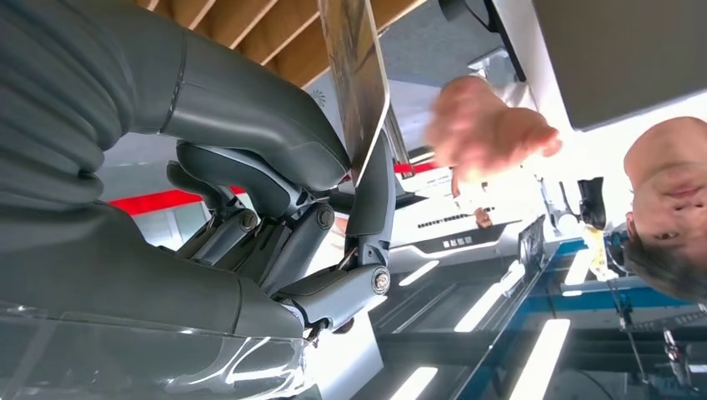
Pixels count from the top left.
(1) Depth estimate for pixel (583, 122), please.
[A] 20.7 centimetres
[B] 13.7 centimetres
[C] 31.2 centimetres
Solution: A
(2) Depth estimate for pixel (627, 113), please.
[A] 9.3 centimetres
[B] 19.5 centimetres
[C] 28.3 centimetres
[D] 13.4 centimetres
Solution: B
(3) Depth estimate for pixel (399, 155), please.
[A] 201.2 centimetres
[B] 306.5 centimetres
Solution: A
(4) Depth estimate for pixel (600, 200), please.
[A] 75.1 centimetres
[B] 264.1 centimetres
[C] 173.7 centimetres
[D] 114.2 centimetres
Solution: C
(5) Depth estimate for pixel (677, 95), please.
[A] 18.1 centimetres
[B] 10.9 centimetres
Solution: A
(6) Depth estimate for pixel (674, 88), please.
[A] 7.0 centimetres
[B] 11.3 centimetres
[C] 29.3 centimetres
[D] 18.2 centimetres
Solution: D
